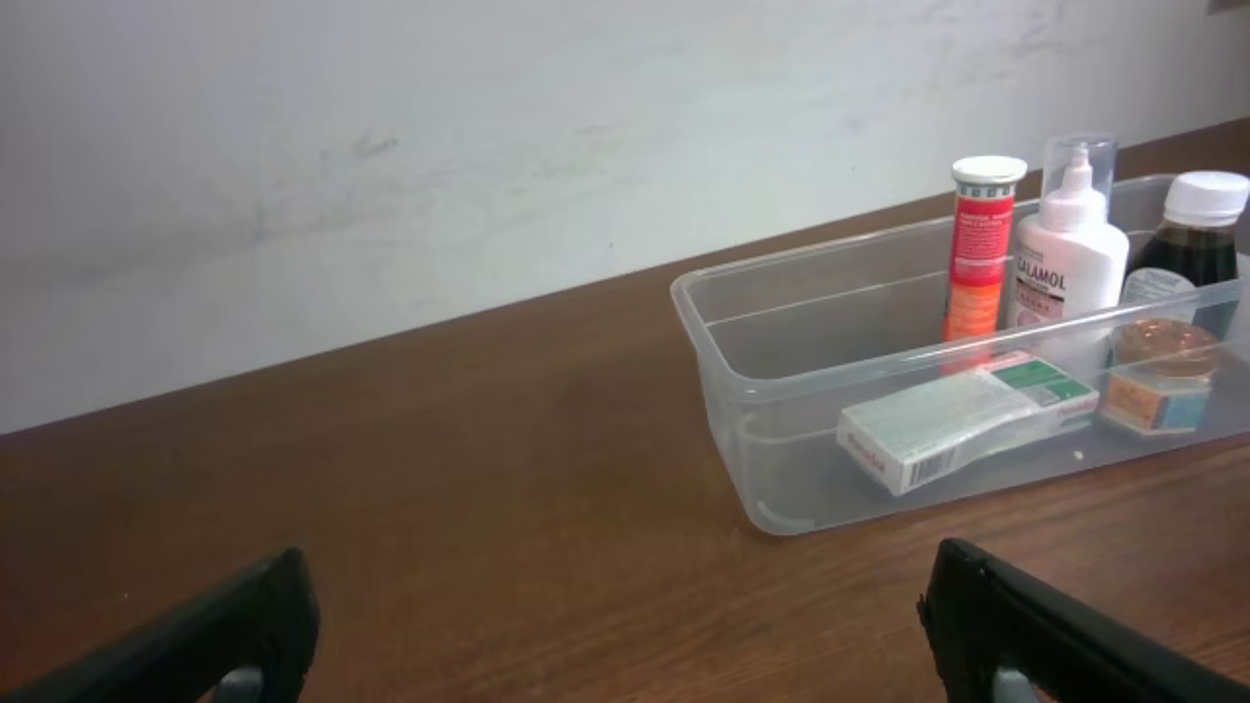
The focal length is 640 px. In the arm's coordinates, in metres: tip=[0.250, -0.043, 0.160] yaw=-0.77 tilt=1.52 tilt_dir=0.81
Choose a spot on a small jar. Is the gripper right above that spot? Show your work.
Small jar: at (1165, 348)
Going straight down, the gripper lands: below the image
Offset right in the image ≈ 0.236 m
Offset up in the image ≈ 0.189 m
Image right, in the arm's axes = (cos(yaw), sin(yaw)) = (cos(-0.77), sin(-0.77)) = (0.718, -0.696)
Image up, in the arm's axes = (-sin(yaw), cos(yaw)) = (0.696, 0.718)
Move = offset right × image right + offset up × image up = 0.236 × (0.718, -0.696) + 0.189 × (0.696, 0.718) = (0.301, -0.029) m
Goal = tip + move = (0.250, -0.043) + (0.301, -0.029) = (0.551, -0.072) m
Distance to move = √(0.301² + (-0.029)²) = 0.302 m
Lined up (within 0.02 m)? 0.302 ≥ 0.02, so no
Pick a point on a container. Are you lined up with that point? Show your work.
Container: at (813, 321)
Going straight down, the gripper lands: below the image
Offset right in the image ≈ 0.099 m
Offset up in the image ≈ 0.291 m
Image right, in the arm's axes = (cos(yaw), sin(yaw)) = (cos(-0.77), sin(-0.77)) = (0.718, -0.696)
Image up, in the arm's axes = (-sin(yaw), cos(yaw)) = (0.696, 0.718)
Move = offset right × image right + offset up × image up = 0.099 × (0.718, -0.696) + 0.291 × (0.696, 0.718) = (0.274, 0.140) m
Goal = tip + move = (0.250, -0.043) + (0.274, 0.140) = (0.524, 0.097) m
Distance to move = √(0.274² + 0.140²) = 0.308 m
Lined up (within 0.02 m)? 0.308 ≥ 0.02, so no
